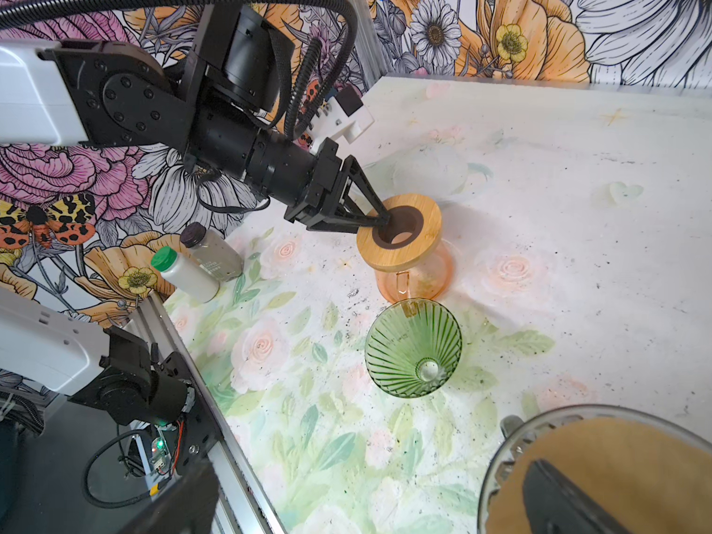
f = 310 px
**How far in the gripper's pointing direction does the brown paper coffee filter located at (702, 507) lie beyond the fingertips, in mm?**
Roughly 10 millimeters ahead of the tips.

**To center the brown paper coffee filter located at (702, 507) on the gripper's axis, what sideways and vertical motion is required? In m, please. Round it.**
It's 0.13 meters to the right and 0.03 meters down in the gripper's frame.

